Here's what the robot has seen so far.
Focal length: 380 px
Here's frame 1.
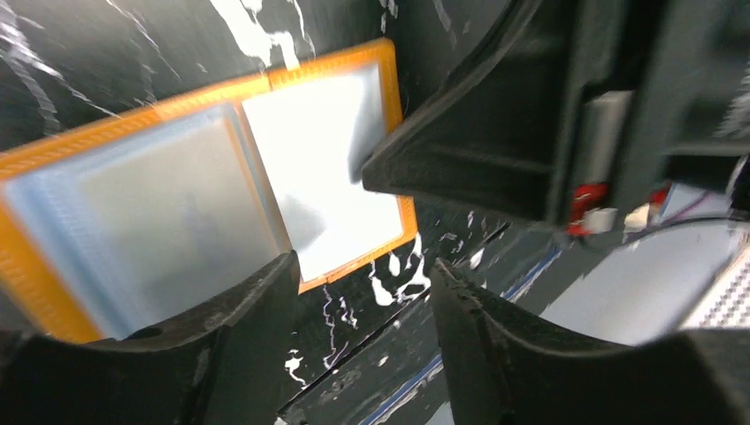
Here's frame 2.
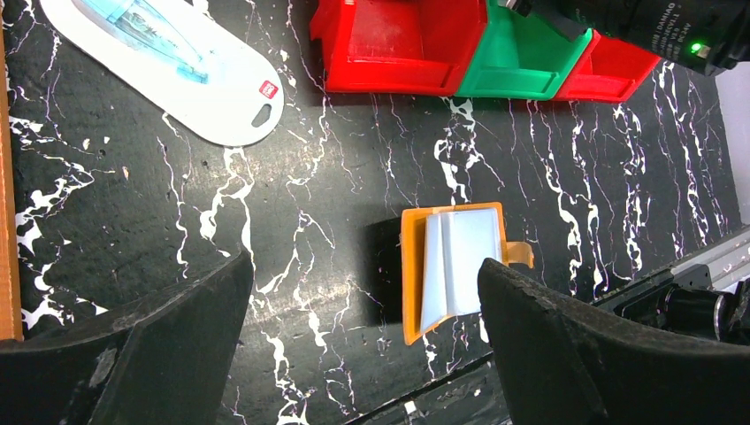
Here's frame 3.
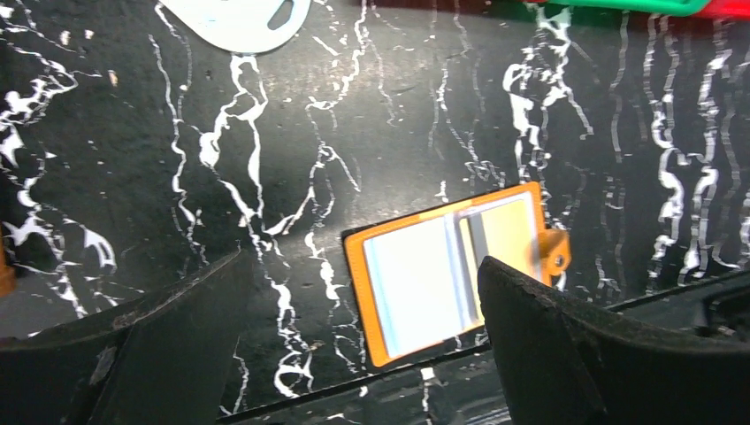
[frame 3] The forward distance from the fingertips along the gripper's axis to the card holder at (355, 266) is 6 centimeters.
